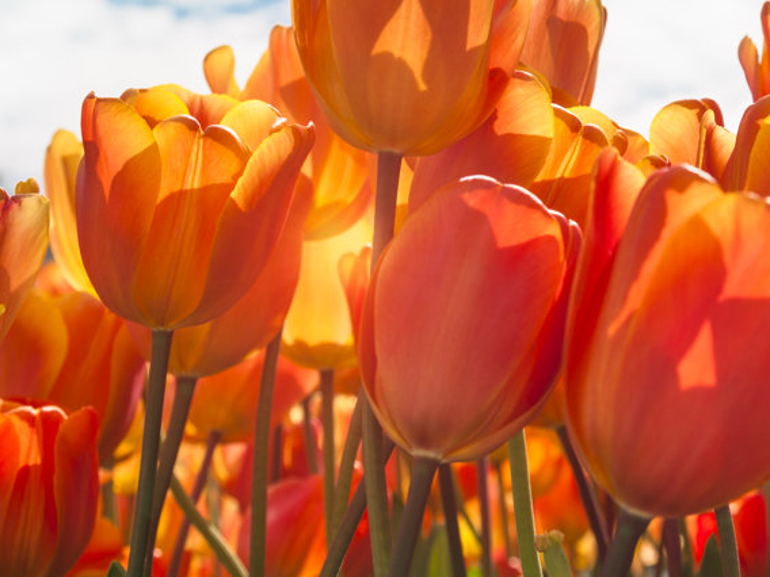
The estimated depth of the orange tulip located at [696, 339] from the camera is 342 mm.
The tulip flower head located at [406, 23] is at a depth of 408 mm.
